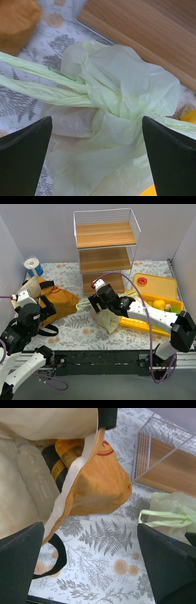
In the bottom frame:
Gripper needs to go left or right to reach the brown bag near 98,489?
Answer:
Right, that's it.
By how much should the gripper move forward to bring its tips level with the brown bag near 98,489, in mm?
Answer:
89 mm along the approach axis.
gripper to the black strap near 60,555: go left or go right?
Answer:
Going by the photo, left.
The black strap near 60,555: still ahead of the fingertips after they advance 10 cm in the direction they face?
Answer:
No
